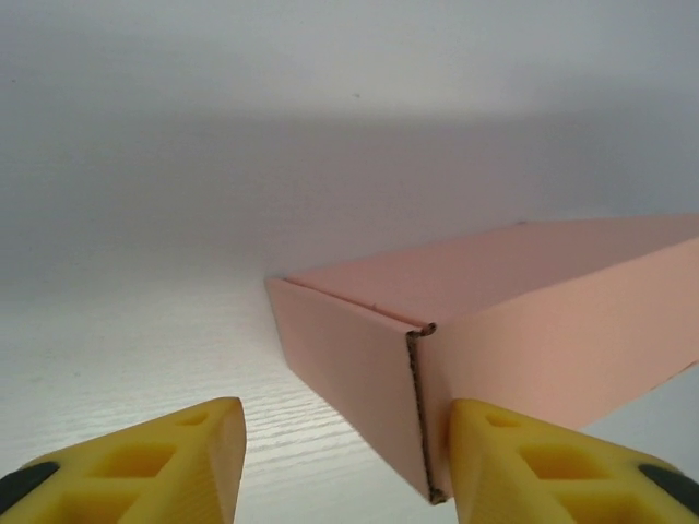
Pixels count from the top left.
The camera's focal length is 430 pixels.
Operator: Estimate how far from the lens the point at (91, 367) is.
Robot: 147 mm.
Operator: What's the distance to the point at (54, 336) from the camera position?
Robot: 141 mm.
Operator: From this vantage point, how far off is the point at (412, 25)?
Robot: 194 mm.
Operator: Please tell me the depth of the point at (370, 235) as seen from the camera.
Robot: 192 mm.
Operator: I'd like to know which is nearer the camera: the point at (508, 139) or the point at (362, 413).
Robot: The point at (362, 413).
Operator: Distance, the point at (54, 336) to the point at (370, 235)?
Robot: 125 mm.
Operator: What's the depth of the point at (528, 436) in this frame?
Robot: 73 mm.
